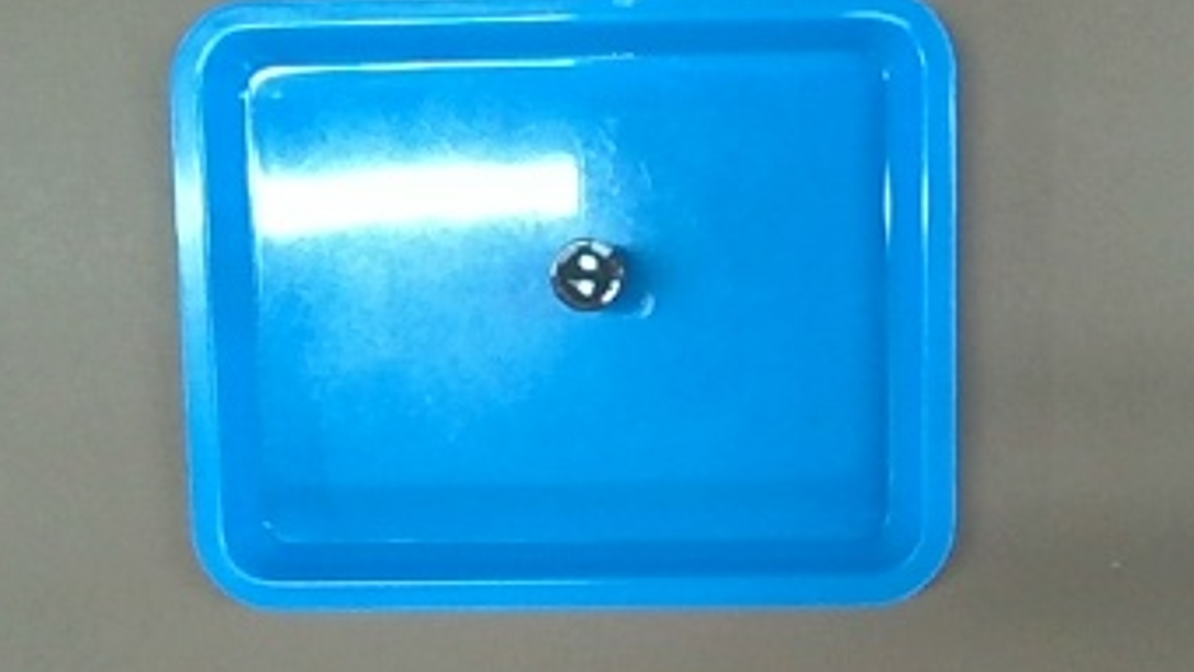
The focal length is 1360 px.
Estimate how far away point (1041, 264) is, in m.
0.604
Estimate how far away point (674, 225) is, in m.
0.606
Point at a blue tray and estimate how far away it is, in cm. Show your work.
Location: (568, 285)
Endpoints: (185, 300), (955, 293)
Apparent span = √((955 − 185)² + (300 − 293)²) = 770 px
Physical span ≈ 33.3 cm
Distance = focal length × physical span / apparent span = 1360 × 33.3 / 770 = 58.8 cm
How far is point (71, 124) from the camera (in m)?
0.607
